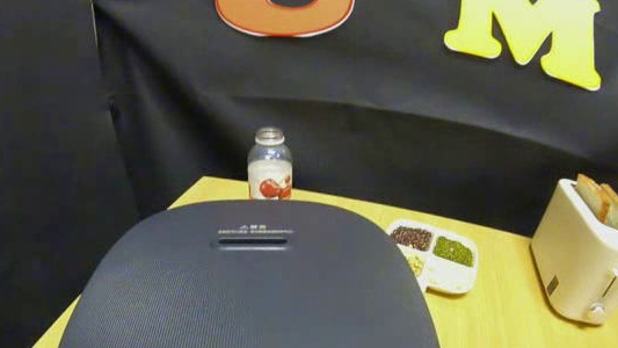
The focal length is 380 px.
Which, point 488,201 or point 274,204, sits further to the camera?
point 488,201

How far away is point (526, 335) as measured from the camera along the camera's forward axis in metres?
0.371

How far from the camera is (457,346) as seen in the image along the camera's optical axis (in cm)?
35.8

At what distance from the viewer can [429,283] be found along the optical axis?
1.479 feet

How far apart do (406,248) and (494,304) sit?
16.0 centimetres

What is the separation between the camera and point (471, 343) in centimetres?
36.1

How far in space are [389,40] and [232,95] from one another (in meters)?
0.324

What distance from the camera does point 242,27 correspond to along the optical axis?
67.2 cm

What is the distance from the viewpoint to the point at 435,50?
64.7cm

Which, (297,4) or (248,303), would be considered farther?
(297,4)

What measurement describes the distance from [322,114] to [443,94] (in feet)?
0.776

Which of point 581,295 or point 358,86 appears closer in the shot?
point 581,295

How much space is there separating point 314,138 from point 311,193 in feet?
0.420

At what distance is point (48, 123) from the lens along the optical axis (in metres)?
0.600

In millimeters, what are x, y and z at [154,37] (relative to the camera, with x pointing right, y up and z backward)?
(-299, 343, -682)

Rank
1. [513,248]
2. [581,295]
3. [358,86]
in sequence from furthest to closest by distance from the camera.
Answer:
[358,86] → [513,248] → [581,295]

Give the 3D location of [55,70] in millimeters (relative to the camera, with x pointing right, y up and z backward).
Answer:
(-478, 277, -589)

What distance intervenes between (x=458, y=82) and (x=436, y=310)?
1.589ft

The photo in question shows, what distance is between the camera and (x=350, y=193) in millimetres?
764

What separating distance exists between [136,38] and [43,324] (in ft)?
2.410

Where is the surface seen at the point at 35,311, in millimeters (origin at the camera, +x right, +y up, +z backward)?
(-591, -291, -584)

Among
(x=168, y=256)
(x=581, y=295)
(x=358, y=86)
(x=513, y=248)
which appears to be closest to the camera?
(x=168, y=256)

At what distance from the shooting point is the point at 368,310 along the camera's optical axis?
7.52 inches
